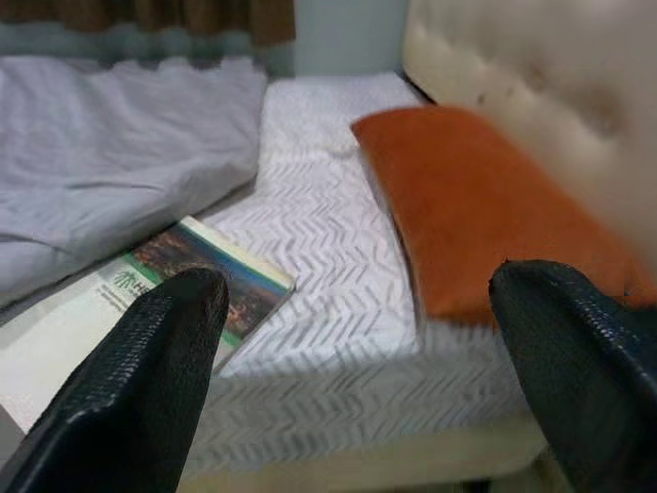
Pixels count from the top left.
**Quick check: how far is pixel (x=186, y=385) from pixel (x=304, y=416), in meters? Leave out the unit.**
0.436

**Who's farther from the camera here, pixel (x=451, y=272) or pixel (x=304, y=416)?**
pixel (x=304, y=416)

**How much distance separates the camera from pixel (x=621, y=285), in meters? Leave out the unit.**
0.412

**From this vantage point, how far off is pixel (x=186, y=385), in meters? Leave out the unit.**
0.076

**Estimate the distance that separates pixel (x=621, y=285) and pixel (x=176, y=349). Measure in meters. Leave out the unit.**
0.474

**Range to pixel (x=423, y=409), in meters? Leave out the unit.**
0.507

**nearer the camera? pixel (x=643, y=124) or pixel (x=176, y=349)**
pixel (x=176, y=349)

